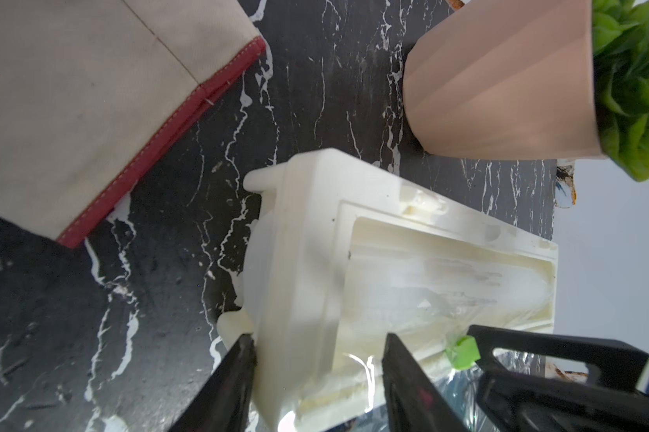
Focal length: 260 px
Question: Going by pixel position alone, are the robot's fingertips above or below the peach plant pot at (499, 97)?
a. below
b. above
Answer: a

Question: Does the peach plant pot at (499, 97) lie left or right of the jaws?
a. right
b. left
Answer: a

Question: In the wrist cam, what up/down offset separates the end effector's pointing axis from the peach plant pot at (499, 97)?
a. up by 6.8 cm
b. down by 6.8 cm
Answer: a

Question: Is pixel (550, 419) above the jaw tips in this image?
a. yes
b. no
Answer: b

